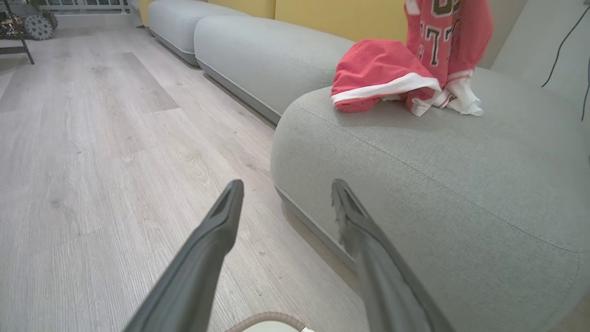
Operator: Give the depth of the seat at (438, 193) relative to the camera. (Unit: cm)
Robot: The depth of the seat at (438, 193) is 32.0 centimetres.
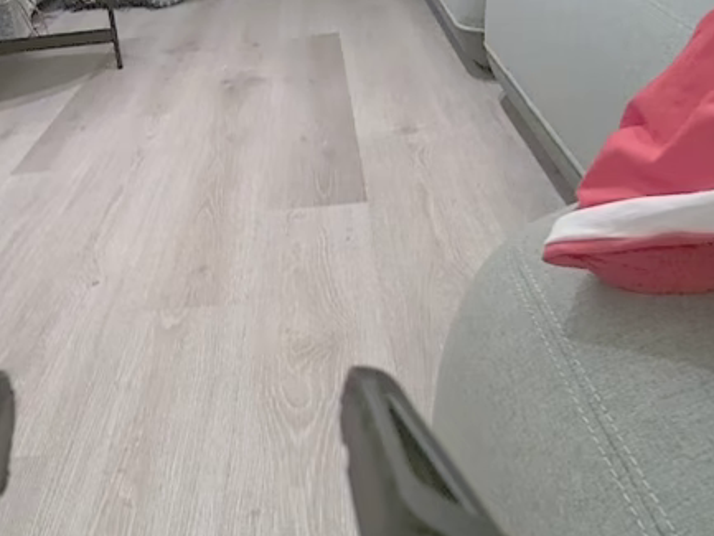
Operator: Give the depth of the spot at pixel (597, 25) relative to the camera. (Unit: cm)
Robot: The depth of the spot at pixel (597, 25) is 112.0 centimetres.
